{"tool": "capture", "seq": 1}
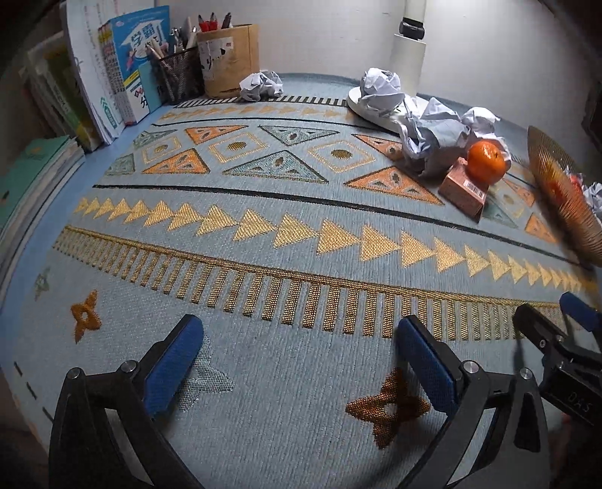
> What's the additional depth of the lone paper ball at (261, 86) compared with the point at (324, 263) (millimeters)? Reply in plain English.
Relative to the camera, the lone paper ball at (261, 86) is deeper than the point at (324, 263) by 114 millimetres.
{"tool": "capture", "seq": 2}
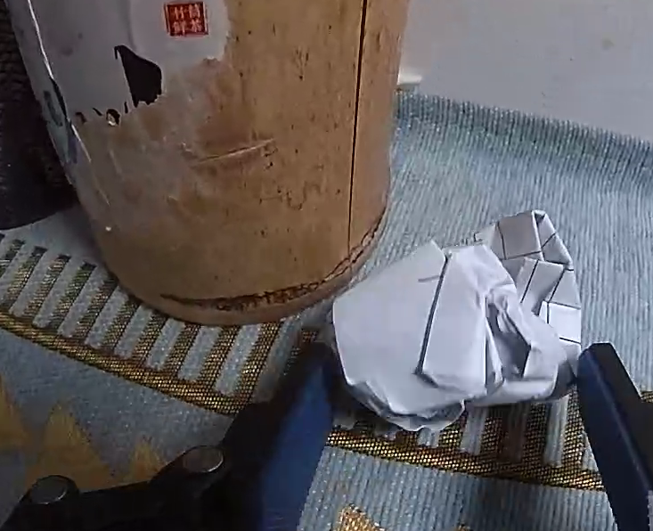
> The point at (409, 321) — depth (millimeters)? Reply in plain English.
The point at (409, 321) is at a depth of 106 millimetres.
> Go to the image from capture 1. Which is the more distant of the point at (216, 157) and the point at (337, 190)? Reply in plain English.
Out of the point at (216, 157) and the point at (337, 190), the one further from the camera is the point at (216, 157).
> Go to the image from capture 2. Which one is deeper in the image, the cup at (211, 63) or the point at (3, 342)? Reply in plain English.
Of the point at (3, 342) and the cup at (211, 63), the one sitting further away is the point at (3, 342).
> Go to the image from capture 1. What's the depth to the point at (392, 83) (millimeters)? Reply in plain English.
The picture puts the point at (392, 83) at a depth of 175 millimetres.
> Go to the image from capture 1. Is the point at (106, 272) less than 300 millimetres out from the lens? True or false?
true
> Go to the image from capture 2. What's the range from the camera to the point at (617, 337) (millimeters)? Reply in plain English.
The distance from the camera to the point at (617, 337) is 140 millimetres.
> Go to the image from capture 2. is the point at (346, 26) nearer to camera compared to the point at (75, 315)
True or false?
true
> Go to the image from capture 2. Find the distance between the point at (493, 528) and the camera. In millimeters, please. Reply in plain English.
The point at (493, 528) has a depth from the camera of 114 millimetres.
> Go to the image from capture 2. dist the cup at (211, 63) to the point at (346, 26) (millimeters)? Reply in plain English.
The direct distance between the cup at (211, 63) and the point at (346, 26) works out to 24 millimetres.
